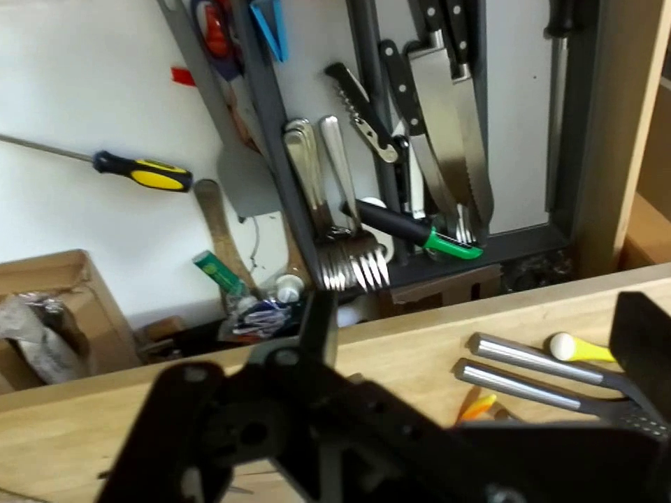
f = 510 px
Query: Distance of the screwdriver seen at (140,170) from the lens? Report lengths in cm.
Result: Approximately 56.3 cm.
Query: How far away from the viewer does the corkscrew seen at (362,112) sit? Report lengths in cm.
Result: I'd estimate 52.7 cm.
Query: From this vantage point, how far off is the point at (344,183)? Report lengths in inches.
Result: About 22.5 in from the camera.
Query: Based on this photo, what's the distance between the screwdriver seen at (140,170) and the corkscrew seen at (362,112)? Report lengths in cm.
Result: Just about 24.3 cm.
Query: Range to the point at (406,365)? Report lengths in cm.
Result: 52.0 cm, roughly.
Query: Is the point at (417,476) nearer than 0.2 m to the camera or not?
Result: Yep
